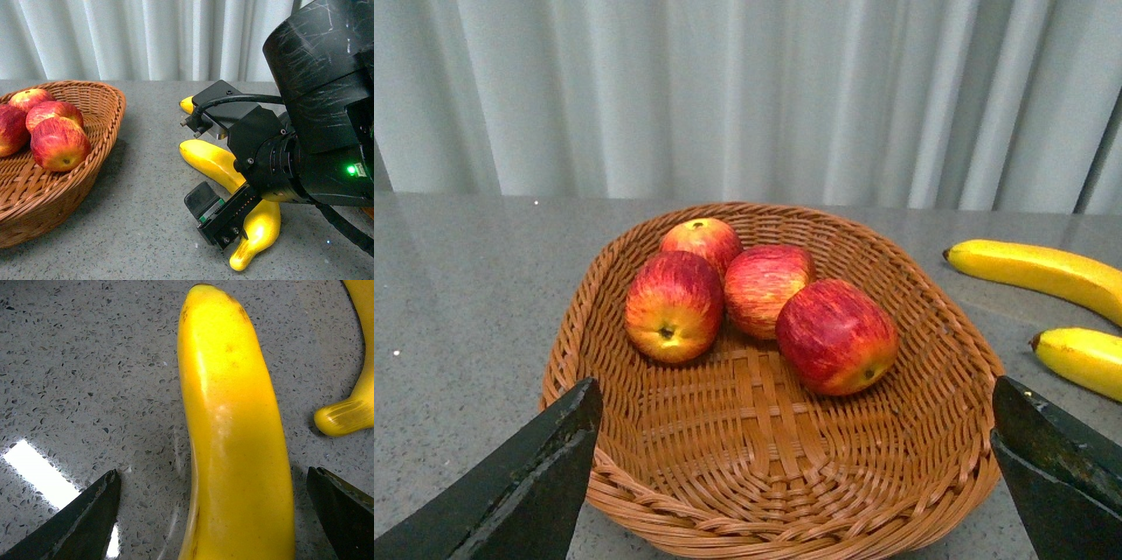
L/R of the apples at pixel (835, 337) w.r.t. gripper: right
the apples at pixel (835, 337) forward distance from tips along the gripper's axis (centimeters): 14
